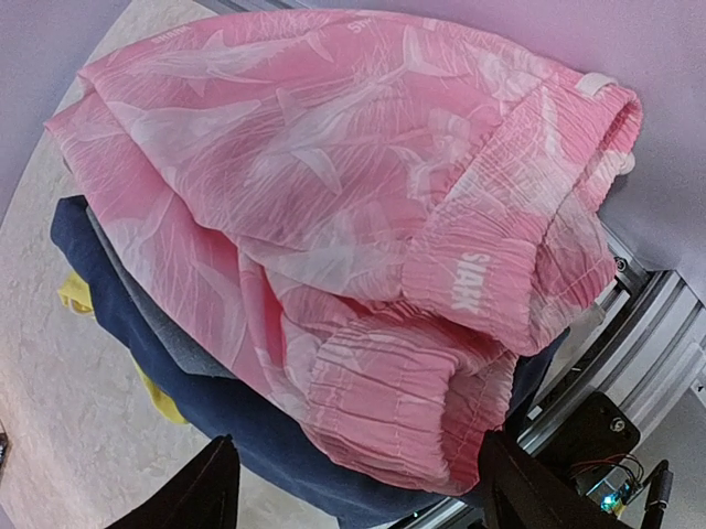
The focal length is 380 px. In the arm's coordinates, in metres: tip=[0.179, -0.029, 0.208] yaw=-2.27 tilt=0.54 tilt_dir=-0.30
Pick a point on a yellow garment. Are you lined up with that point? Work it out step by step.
Yellow garment: pixel (74, 292)
Where the gripper would land: (361, 452)
Gap right in the picture ≈ -0.191 m
Gap up in the picture ≈ 0.043 m
Picture right, in the arm's axes = (cos(yaw), sin(yaw)) = (cos(-2.27), sin(-2.27)) = (-0.644, -0.765)
Picture up, in the arm's axes = (-sin(yaw), cos(yaw)) = (0.765, -0.644)
Move = gap right · picture right + gap up · picture up = -0.191 · (-0.644, -0.765) + 0.043 · (0.765, -0.644) = (0.156, 0.118) m
Target = tip + move = (0.179, -0.029) + (0.156, 0.118) = (0.335, 0.089) m
Distance to move = √(0.156² + 0.118²) = 0.196 m
Lined up (within 0.02 m)? 0.196 ≥ 0.02, so no
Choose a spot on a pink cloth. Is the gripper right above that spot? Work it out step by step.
Pink cloth: pixel (354, 197)
Where the gripper would land: (361, 452)
Gap right in the picture ≈ -0.009 m
Gap up in the picture ≈ 0.079 m
Picture right, in the arm's axes = (cos(yaw), sin(yaw)) = (cos(-2.27), sin(-2.27)) = (-0.644, -0.765)
Picture up, in the arm's axes = (-sin(yaw), cos(yaw)) = (0.765, -0.644)
Move = gap right · picture right + gap up · picture up = -0.009 · (-0.644, -0.765) + 0.079 · (0.765, -0.644) = (0.066, -0.044) m
Target = tip + move = (0.179, -0.029) + (0.066, -0.044) = (0.245, -0.073) m
Distance to move = √(0.066² + (-0.044)²) = 0.079 m
Lined up (within 0.02 m)? 0.079 ≥ 0.02, so no
